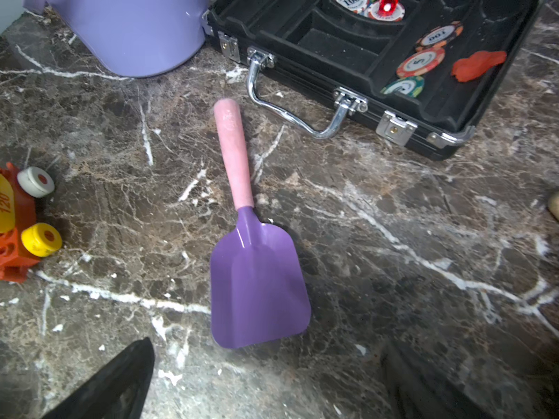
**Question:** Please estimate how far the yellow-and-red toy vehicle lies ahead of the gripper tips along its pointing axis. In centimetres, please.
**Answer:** 11.0 cm along the approach axis.

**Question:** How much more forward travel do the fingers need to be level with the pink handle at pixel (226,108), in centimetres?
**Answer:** Close to 17.4 cm.

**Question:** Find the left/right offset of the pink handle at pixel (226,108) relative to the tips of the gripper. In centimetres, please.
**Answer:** 3.7 cm left, more or less.

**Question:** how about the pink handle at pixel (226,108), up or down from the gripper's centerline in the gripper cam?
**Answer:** Up.

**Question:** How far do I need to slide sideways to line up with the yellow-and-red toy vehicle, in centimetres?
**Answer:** Roughly 21.7 cm left for the yellow-and-red toy vehicle.

